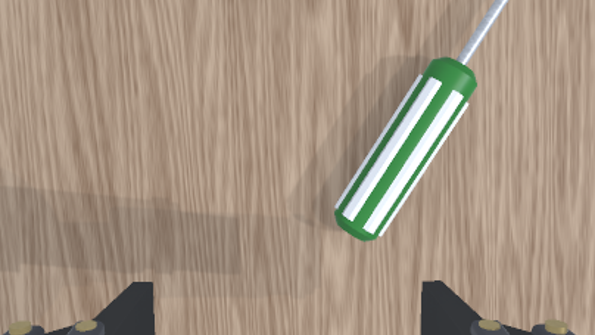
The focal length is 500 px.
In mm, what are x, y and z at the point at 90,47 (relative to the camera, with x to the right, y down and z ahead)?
(-83, -48, 202)

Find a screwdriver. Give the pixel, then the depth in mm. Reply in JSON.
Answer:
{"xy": [417, 129], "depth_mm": 184}

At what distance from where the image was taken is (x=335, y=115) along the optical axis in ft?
0.668

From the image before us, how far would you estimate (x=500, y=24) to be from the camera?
19.9 centimetres

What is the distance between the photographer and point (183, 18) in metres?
0.200

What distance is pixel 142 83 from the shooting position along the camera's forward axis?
20.3 cm

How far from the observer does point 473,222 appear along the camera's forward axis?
0.207 m

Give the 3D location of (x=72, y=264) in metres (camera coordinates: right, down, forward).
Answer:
(-0.096, 0.041, 0.211)

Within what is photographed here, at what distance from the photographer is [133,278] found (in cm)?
21.2

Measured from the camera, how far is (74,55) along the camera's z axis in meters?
0.202

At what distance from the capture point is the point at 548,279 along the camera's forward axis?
0.687 feet
